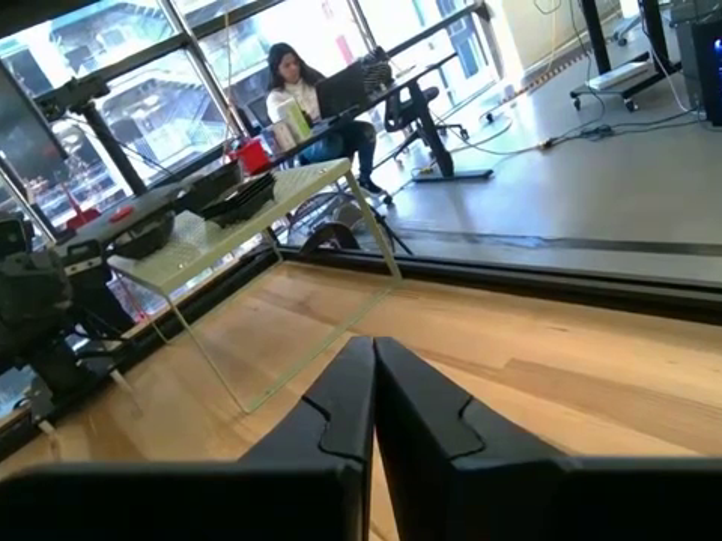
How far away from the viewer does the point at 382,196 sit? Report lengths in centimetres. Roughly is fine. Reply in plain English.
Along the camera's viewing axis, the point at 382,196 is 371cm out.
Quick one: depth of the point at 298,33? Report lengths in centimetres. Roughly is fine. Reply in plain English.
From the lens, the point at 298,33 is about 377cm away.
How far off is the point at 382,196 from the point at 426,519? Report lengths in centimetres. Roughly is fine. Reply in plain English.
Measured in 3D, the distance from the point at 426,519 to the point at 382,196 is 369cm.
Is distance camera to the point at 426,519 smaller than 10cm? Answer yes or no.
Yes
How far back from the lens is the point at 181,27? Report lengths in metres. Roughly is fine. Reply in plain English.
In this image, the depth of the point at 181,27 is roughly 3.46m.
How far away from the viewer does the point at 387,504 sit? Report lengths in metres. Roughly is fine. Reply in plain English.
The camera is separated from the point at 387,504 by 0.30m.
